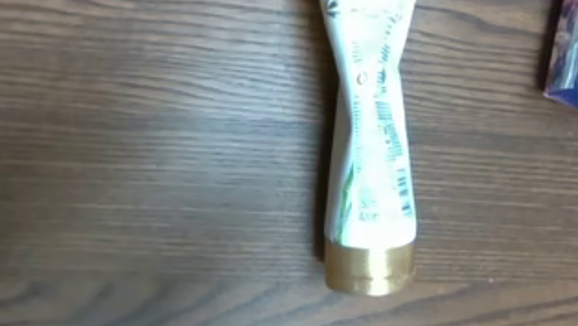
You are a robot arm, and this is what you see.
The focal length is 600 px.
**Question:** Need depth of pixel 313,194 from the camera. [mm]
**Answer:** Approx. 337 mm.

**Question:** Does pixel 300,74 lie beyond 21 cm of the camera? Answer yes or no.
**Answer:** Yes.

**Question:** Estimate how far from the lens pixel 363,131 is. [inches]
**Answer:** Approx. 11.5 in.

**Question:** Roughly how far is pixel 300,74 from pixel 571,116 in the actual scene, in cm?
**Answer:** Approx. 16.8 cm.

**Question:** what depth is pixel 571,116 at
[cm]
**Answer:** Approx. 36.5 cm.

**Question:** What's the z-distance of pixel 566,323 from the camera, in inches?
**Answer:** Approx. 14.7 in.

